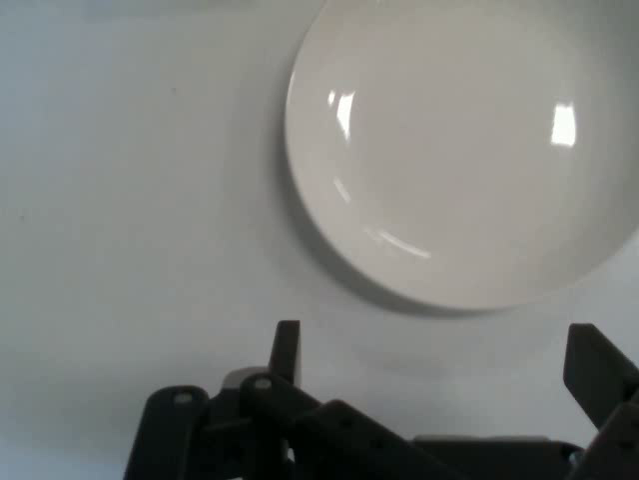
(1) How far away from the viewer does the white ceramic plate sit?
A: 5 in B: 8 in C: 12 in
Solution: C
